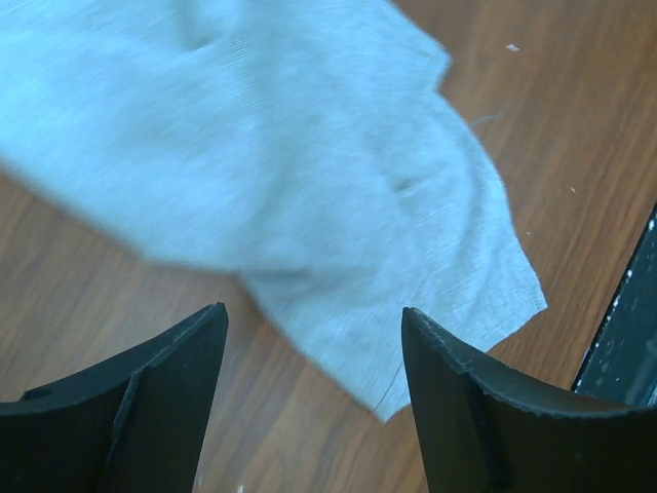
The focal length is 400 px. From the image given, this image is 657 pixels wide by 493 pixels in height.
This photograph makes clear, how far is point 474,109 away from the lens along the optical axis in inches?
10.93

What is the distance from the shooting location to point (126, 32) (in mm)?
232

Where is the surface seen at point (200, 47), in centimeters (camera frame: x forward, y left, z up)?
(24.1, 8.2, 12.3)

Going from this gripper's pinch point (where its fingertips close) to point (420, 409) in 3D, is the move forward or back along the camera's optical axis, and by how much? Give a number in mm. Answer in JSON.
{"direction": "back", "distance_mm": 29}

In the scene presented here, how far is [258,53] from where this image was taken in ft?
0.812

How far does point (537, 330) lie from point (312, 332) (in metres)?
0.167

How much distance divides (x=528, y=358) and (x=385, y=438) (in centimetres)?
12.0

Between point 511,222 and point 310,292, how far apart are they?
15.2 centimetres

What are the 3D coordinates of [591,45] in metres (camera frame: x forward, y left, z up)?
(0.294, -0.191, 0.152)

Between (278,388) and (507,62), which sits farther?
(507,62)

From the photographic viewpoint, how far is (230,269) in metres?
0.247

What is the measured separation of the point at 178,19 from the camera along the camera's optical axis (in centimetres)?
23.8

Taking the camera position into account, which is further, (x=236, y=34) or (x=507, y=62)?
(x=507, y=62)

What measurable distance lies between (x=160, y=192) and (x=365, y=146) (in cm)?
13.0

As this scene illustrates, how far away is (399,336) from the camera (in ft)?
0.892

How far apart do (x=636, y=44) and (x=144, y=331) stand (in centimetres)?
40.6

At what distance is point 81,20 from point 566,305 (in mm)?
369

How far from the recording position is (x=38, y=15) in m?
0.222

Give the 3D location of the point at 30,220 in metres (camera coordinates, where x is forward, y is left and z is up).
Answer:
(0.227, 0.175, 0.017)

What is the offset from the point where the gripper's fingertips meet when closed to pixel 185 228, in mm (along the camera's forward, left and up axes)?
(87, 80, 37)

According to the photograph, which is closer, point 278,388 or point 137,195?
point 137,195

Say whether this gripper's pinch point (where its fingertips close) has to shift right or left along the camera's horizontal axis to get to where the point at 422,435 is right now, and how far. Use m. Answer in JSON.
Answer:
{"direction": "right", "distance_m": 0.034}

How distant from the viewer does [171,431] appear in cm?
9.8

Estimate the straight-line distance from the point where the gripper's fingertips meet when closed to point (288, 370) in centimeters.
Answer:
12.4

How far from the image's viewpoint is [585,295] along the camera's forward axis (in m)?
0.300
